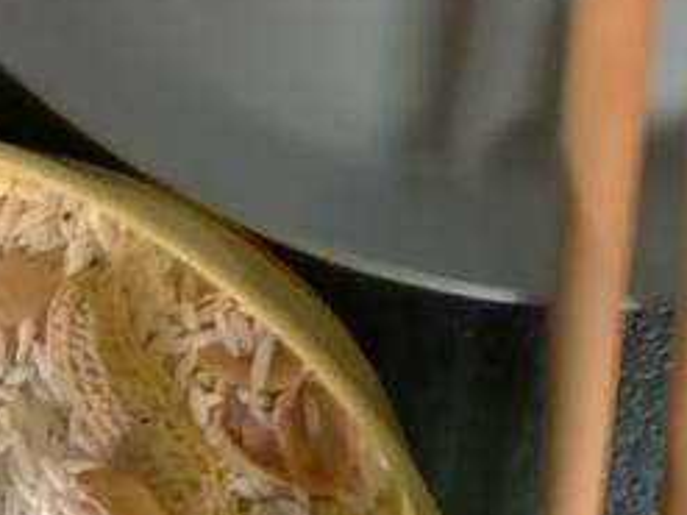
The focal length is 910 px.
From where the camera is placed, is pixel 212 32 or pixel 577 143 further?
pixel 212 32

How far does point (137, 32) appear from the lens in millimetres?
111

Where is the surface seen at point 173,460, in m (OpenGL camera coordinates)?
(-0.021, -0.025, -0.110)

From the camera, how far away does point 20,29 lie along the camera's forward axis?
0.326 ft

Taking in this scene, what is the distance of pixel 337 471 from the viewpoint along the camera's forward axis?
114 millimetres

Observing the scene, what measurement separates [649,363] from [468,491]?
0.101 feet

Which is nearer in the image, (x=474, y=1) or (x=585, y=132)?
(x=585, y=132)

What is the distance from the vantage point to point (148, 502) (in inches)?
4.26

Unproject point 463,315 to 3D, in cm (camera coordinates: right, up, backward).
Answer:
(1.6, -0.8, -11.9)

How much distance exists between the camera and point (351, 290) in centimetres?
12.1

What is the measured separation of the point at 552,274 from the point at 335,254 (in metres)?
0.023

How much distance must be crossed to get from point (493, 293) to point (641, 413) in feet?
0.126

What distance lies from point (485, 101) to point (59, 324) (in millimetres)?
58

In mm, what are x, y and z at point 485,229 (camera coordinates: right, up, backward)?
(16, 3, -104)

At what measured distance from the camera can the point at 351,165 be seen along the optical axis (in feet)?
0.369

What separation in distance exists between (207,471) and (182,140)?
40 mm

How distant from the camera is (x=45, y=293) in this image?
11.4 cm

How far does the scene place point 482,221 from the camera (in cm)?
10.5

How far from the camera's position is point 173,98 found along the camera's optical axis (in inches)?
4.28

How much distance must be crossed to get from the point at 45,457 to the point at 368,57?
6.3cm

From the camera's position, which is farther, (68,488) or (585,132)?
(68,488)
